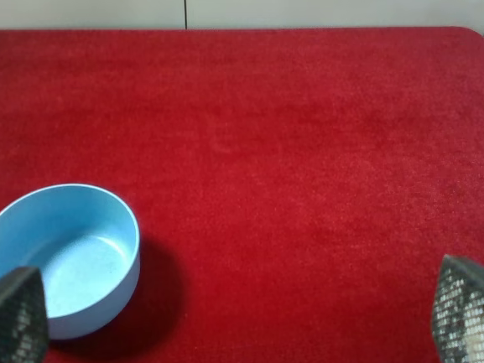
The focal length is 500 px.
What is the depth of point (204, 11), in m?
0.65
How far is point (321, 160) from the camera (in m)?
0.51
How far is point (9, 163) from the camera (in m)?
0.50
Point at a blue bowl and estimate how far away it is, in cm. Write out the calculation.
Location: (59, 254)
Opposite edges: (4, 208), (128, 300)
Size in pixels = √((128 − 4)² + (300 − 208)²) = 154 px
True size ≈ 11.8 cm
Depth = focal length × true size ÷ size in pixels = 500 × 11.8 ÷ 154 = 38.3 cm
